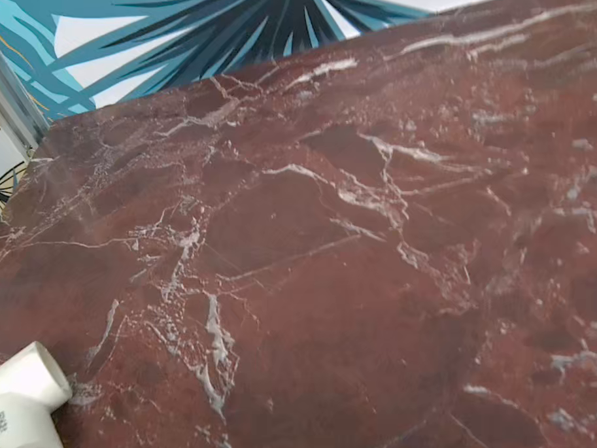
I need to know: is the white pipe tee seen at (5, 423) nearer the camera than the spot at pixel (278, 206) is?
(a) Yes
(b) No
(a)
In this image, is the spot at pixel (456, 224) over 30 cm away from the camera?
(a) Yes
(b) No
(b)
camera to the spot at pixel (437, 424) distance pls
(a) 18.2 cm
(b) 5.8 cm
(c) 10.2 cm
(a)
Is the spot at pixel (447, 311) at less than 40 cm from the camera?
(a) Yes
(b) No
(a)
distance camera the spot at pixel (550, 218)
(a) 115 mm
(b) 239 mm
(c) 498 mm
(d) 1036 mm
(b)
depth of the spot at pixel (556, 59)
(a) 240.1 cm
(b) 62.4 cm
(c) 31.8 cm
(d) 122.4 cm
(c)
